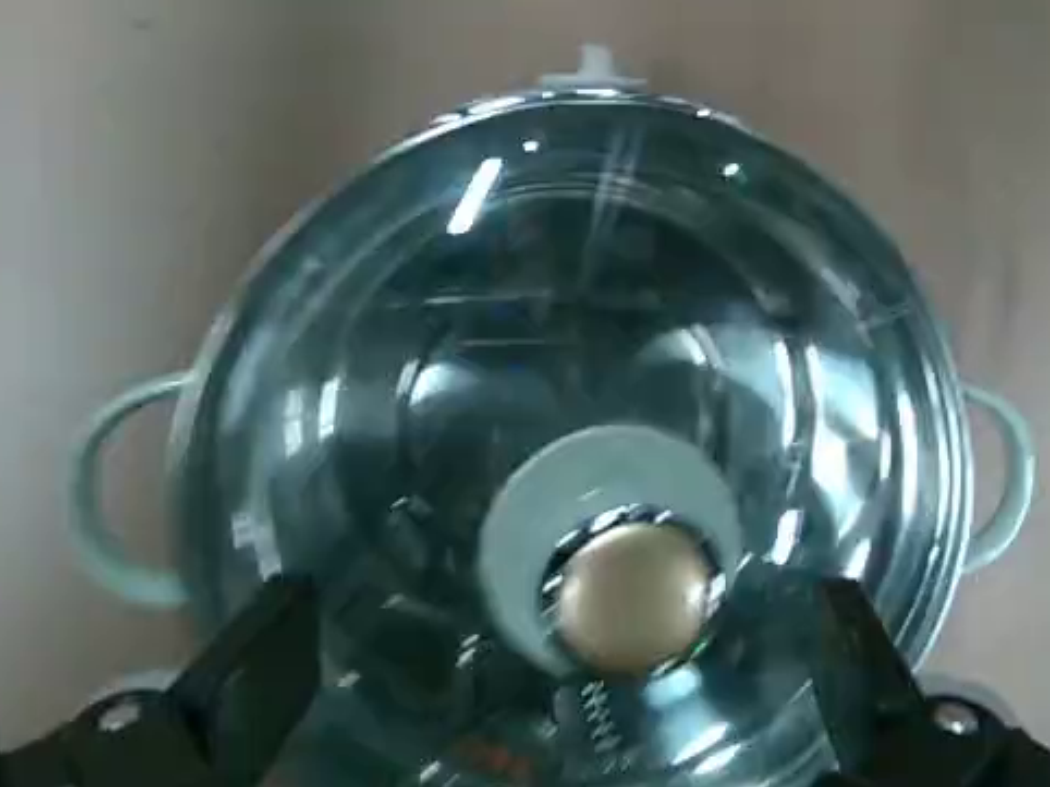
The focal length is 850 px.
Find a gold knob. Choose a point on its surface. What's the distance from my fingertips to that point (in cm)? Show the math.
Where the fingertips would meet: at (571, 589), depth ≈ 15.6 cm
Gold knob: at (626, 591), depth ≈ 19.6 cm
Ahead = object depth − fingertip depth = 19.6 − 15.6 = 4.0 cm
Right of the fingertips ≈ 1.1 cm
Down from the fingertips ≈ 1.4 cm
Total distance = √(ahead² + right² + down²) = √(4.0² + 1.1² + 1.4²) = 4.4 cm
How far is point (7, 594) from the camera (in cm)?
35.8
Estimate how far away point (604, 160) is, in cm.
24.5
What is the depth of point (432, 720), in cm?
25.7
